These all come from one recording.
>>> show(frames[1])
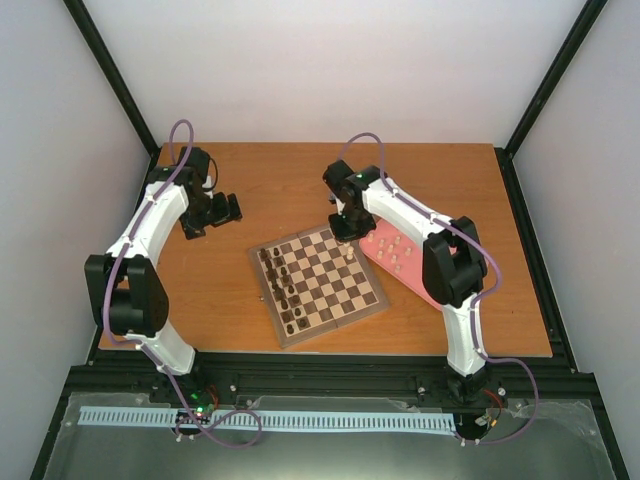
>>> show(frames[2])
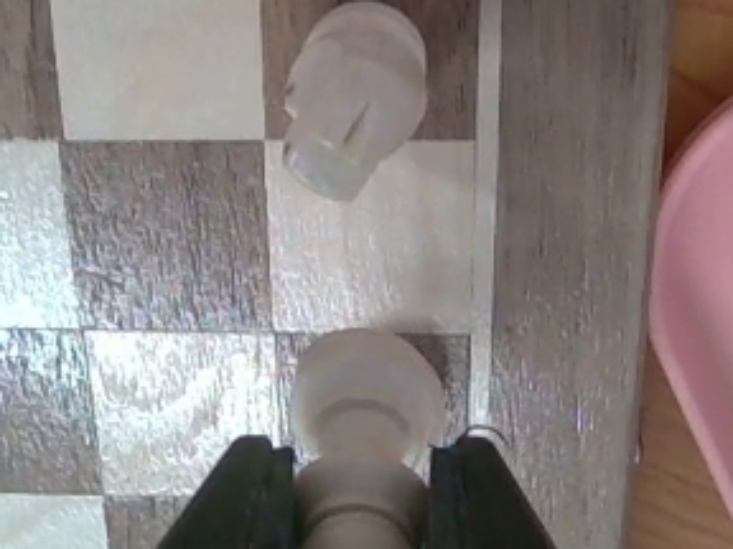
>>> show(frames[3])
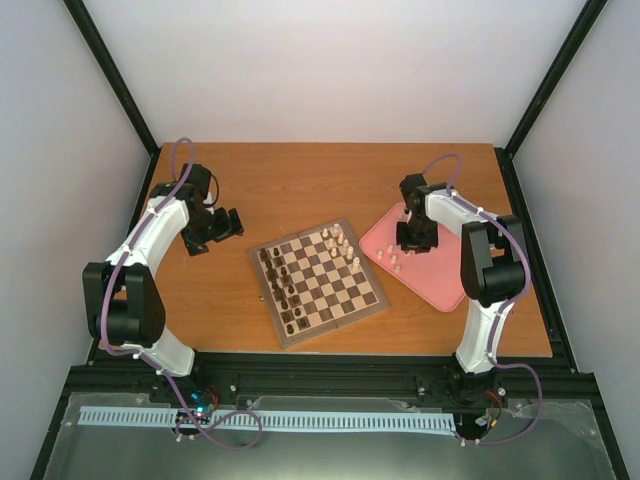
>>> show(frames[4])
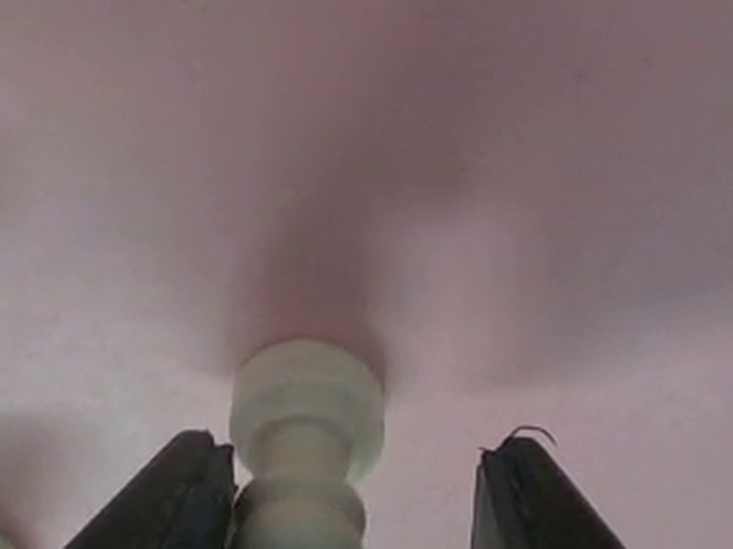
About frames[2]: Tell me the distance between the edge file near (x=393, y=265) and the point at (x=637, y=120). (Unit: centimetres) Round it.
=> About 4 centimetres
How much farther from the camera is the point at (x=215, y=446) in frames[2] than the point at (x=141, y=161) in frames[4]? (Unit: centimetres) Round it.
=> 7 centimetres
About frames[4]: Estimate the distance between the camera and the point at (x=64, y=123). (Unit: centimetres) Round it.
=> About 9 centimetres
